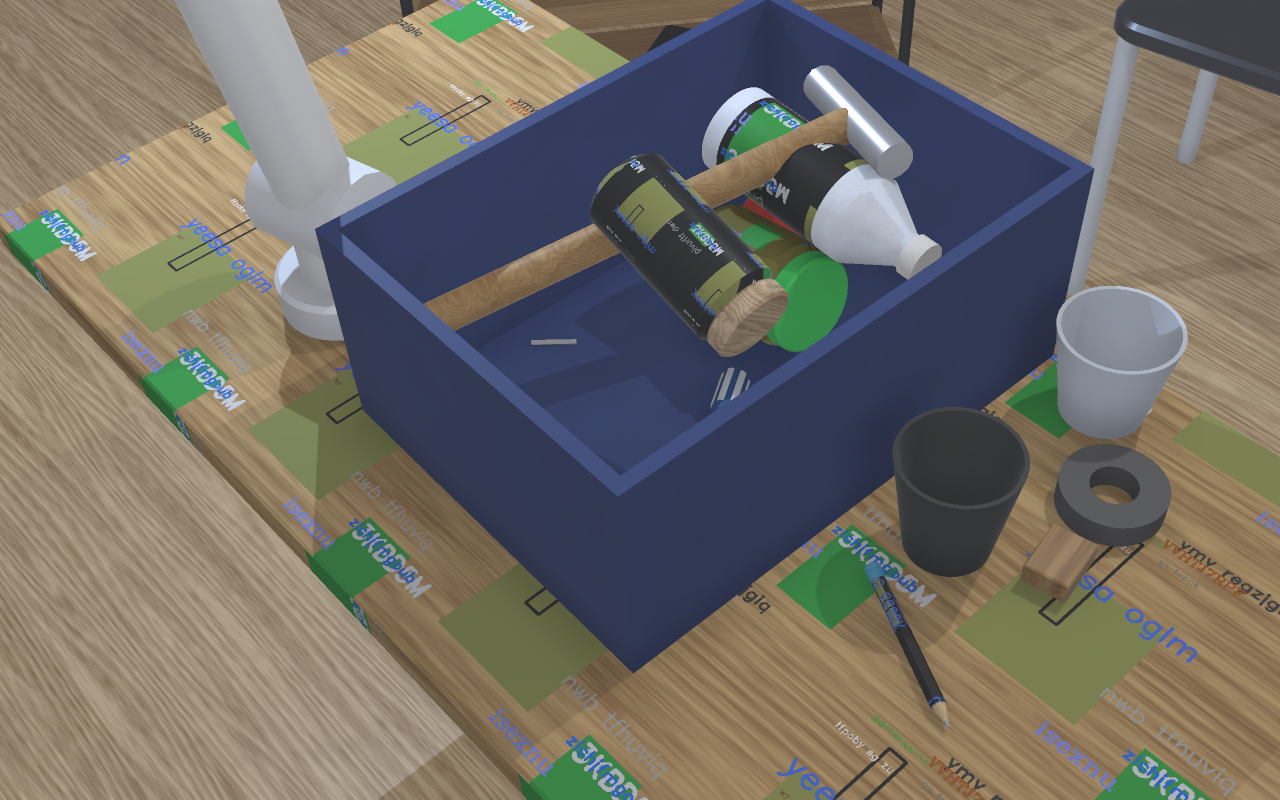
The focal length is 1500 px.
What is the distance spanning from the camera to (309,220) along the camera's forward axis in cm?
105.1

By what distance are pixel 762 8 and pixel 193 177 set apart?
0.507m

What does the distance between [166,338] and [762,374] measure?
45.3cm

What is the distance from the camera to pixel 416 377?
94.9 centimetres

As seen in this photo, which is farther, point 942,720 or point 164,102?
point 164,102

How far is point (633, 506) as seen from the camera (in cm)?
80.9

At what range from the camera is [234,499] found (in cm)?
199.3

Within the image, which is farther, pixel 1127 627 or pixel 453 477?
pixel 453 477

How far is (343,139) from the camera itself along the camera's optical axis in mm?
1301

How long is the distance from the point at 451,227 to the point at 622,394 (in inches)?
6.71

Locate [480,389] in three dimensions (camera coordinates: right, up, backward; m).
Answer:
(-0.093, 0.006, -0.871)

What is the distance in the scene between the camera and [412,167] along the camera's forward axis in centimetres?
127.0

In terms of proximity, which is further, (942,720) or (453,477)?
(453,477)

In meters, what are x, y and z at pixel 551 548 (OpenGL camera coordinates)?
(-0.054, -0.091, -0.916)

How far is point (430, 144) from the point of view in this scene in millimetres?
1291

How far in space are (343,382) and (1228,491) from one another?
620 mm

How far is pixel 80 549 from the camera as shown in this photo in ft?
6.387
